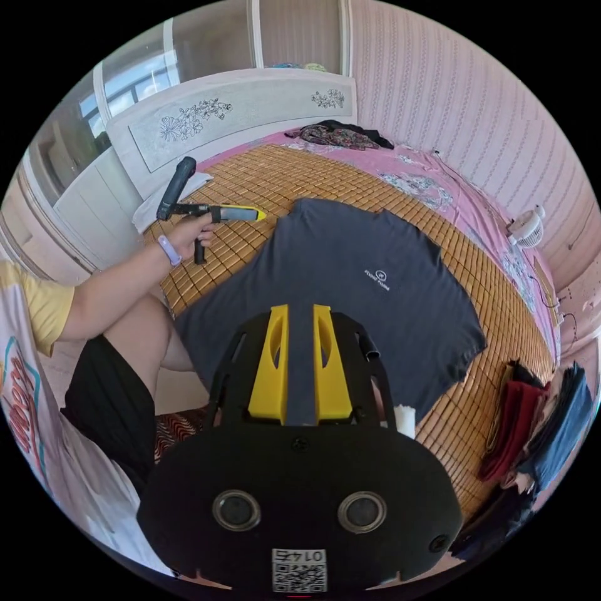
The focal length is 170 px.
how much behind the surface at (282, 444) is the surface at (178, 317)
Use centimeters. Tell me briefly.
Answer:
Estimated 39.1 cm.
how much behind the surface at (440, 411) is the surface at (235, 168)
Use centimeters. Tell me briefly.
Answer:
Estimated 51.0 cm.
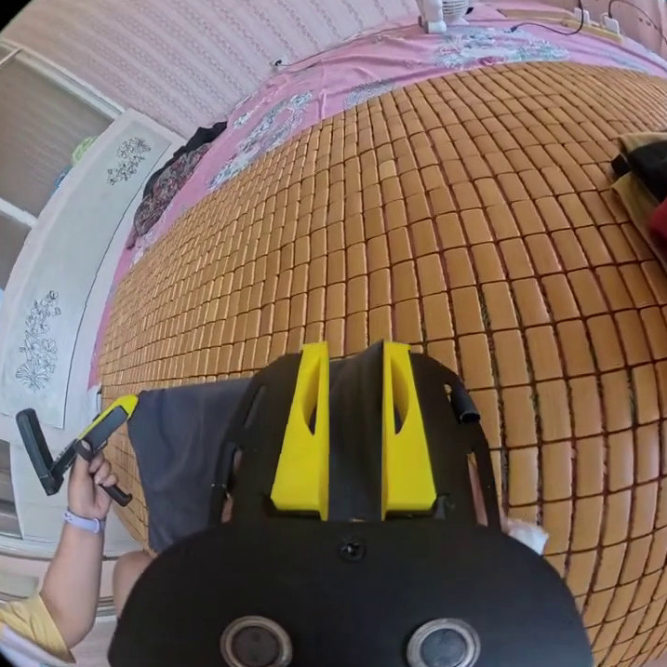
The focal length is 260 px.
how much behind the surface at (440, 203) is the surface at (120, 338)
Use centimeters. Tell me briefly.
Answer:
Estimated 58.8 cm.
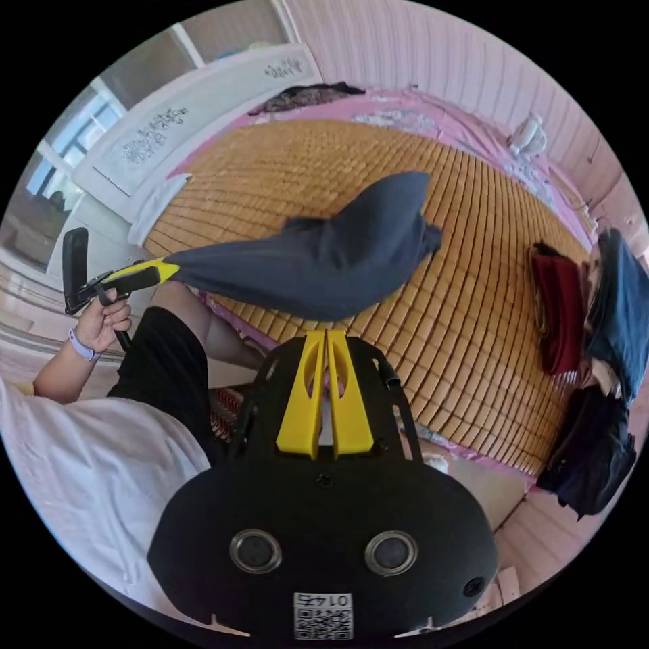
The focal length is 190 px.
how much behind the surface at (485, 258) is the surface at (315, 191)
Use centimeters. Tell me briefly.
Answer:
Estimated 13.3 cm.
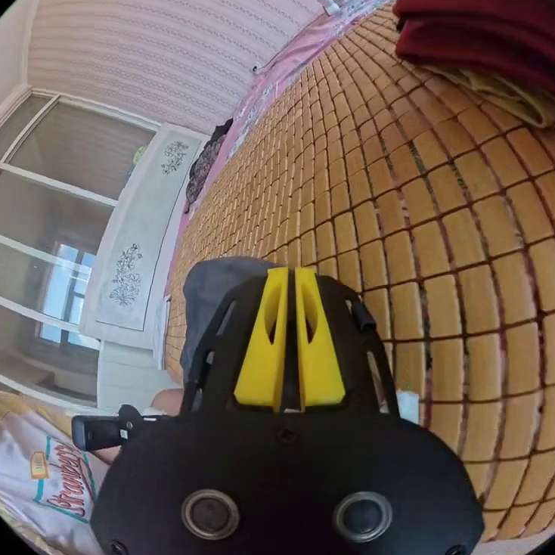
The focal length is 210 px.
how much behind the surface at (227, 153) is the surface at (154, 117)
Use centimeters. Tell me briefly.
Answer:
Estimated 82.1 cm.
